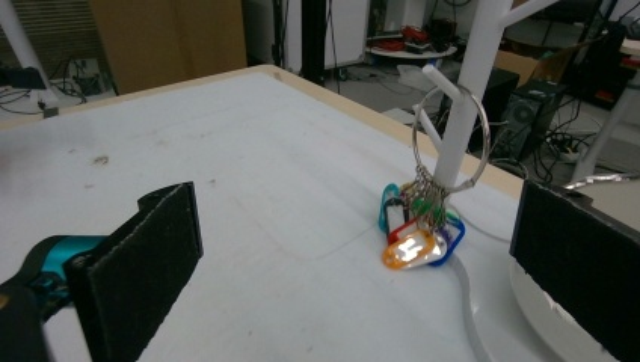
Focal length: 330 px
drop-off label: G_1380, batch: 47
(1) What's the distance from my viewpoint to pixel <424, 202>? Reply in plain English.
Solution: The scene depth at pixel <424, 202> is 11.4 inches.
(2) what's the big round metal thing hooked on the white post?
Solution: A large metal key ring
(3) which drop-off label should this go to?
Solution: G_1380
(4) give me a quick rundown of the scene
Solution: A white tabletop with a light wood edge fills most of the view, with black gripper fingers at both sides. On the right, a metal ring with a bunch of colorful tags hangs from a white stand. The background is a cluttered lab area with cables, a cardboard-colored panel and computer equipment.
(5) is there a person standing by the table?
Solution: No
